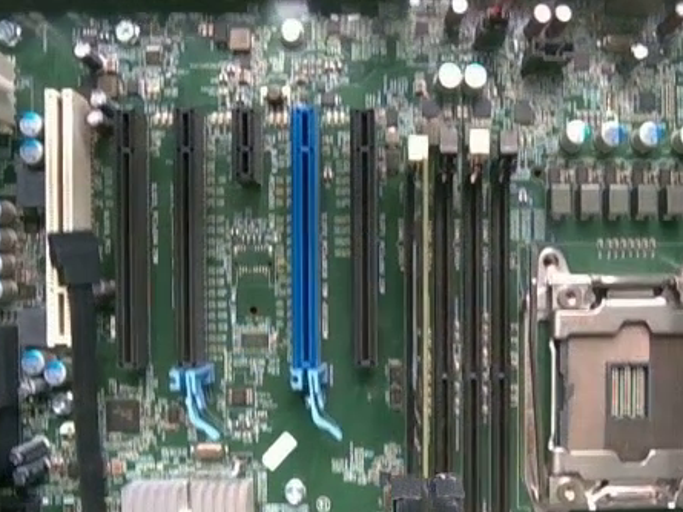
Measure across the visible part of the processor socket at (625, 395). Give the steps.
True size ≈ 8.4 cm
Edge pixels: (623, 276), (628, 507)
Size in the image = sqrt((628 - 623)^2 + (507 - 276)^2) = 231 px
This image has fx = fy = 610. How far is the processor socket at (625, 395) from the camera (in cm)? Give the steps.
Distance from the camera = focal length * true size / size in the image = 610 * 8.4 / 231 = 22.2 cm
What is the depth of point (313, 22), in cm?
21.8
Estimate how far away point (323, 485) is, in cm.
22.0
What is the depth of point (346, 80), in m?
0.22
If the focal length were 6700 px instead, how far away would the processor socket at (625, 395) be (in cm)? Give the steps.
Distance from the camera = focal length * true size / size in the image = 6700 * 8.4 / 231 = 243.6 cm
